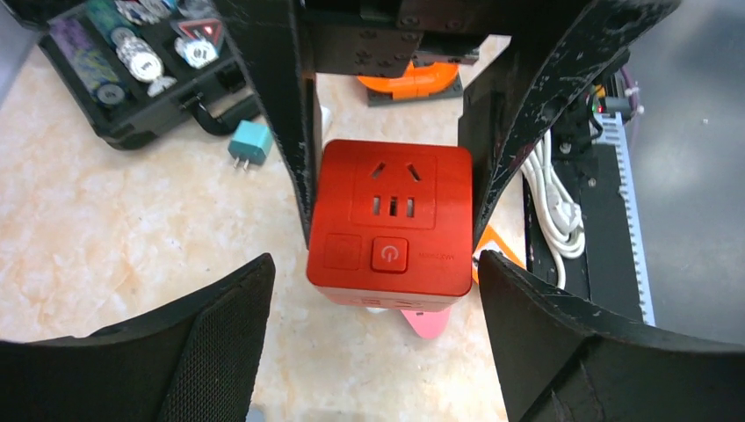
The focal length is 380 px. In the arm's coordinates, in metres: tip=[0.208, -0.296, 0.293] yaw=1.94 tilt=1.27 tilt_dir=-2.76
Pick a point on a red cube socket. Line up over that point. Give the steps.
Red cube socket: at (389, 252)
Going straight down, the gripper lands at: (378, 260)
Offset right in the picture ≈ 0.005 m
Offset up in the picture ≈ -0.001 m
Picture right, in the arm's axes = (cos(yaw), sin(yaw)) = (cos(1.94), sin(1.94)) = (-0.361, 0.933)
Picture up, in the arm's axes = (-sin(yaw), cos(yaw)) = (-0.933, -0.361)
Move = offset right × picture right + offset up × picture up = 0.005 × (-0.361, 0.933) + (-0.001) × (-0.933, -0.361) = (-0.001, 0.005) m
Target = tip + move = (0.208, -0.296) + (-0.001, 0.005) = (0.207, -0.291) m
Distance to move = √((-0.001)² + 0.005²) = 0.005 m
Lined up before moving (within 0.02 m)? 0.005 < 0.02, so yes
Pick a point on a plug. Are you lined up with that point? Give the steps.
Plug: at (249, 147)
Going straight down, the gripper lands at: (378, 260)
Offset right in the picture ≈ -0.167 m
Offset up in the picture ≈ 0.211 m
Picture right, in the arm's axes = (cos(yaw), sin(yaw)) = (cos(1.94), sin(1.94)) = (-0.361, 0.933)
Picture up, in the arm's axes = (-sin(yaw), cos(yaw)) = (-0.933, -0.361)
Move = offset right × picture right + offset up × picture up = -0.167 × (-0.361, 0.933) + 0.211 × (-0.933, -0.361) = (-0.137, -0.232) m
Target = tip + move = (0.208, -0.296) + (-0.137, -0.232) = (0.071, -0.528) m
Distance to move = √((-0.137)² + (-0.232)²) = 0.269 m
Lined up (within 0.02 m)? 0.269 ≥ 0.02, so no
